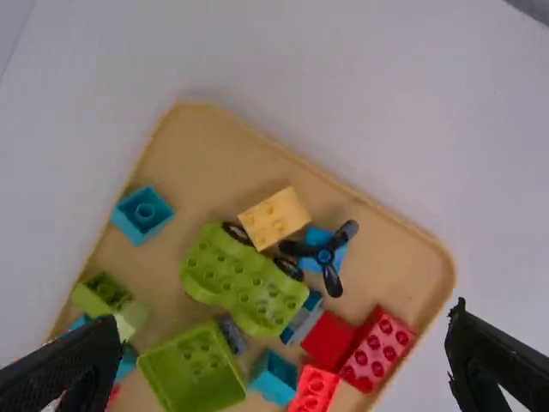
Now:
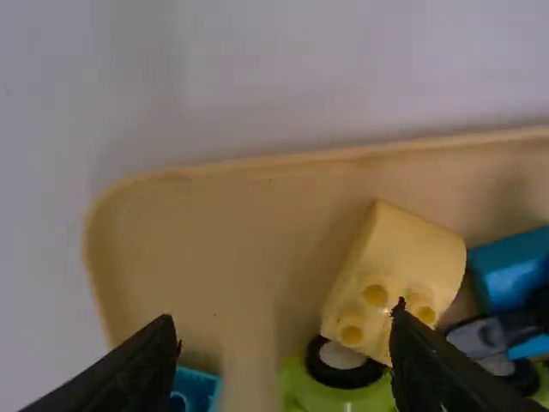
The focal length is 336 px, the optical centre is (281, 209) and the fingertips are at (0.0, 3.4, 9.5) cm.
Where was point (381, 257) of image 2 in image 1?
[278, 201]
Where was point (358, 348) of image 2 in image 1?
[249, 231]
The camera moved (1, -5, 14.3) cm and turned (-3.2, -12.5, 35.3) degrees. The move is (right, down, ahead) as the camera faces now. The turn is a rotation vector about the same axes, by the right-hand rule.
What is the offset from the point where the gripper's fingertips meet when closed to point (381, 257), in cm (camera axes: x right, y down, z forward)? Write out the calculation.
In image 1: (278, 201)
Lens distortion: small
Without the rotation = (278, 201) rotated by (3.2, 12.5, -35.3) degrees = (338, 164)
Shift in y = 164 - 257 = -93 px
Pixels from centre = 164 - 209 = -45 px
Depth = (focal length * move down - pixels from centre * move ahead) / shift = (336 * (-5) - (-45) * 14.3) / (-93) = (-1680 - (-643.5)) / (-93) = -1036.5 / (-93) = 11.1 cm
Right of the camera = (x - centre x) * depth / focal length = (381 - 281) * 11.1 / 336 = 3.3 cm
Down from the camera = (y - centre y) * depth / focal length = (257 - 209) * 11.1 / 336 = 1.6 cm
From the fingertips = (right, down, depth) - fingertips = (3.3, 1.6, 11.1) - (0.0, 3.4, 9.5) = (3.3, -1.8, 1.6) cm
Between the fingers? no
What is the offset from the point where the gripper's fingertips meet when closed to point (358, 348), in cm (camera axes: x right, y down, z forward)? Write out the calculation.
In image 1: (249, 231)
Lens distortion: small
Without the rotation = (249, 231) rotated by (3.2, 12.5, -35.3) degrees = (331, 206)
Shift in y = 206 - 348 = -142 px
Pixels from centre = 206 - 209 = -3 px
Depth = (focal length * move down - pixels from centre * move ahead) / shift = (336 * (-5) - (-3) * 14.3) / (-142) = (-1680 - (-42.9)) / (-142) = -1637.1 / (-142) = 11.5 cm
Right of the camera = (x - centre x) * depth / focal length = (358 - 281) * 11.5 / 336 = 2.6 cm
Down from the camera = (y - centre y) * depth / focal length = (348 - 209) * 11.5 / 336 = 4.8 cm
From the fingertips = (right, down, depth) - fingertips = (2.6, 4.8, 11.5) - (0.0, 3.4, 9.5) = (2.6, 1.4, 2.0) cm
Between the fingers? no
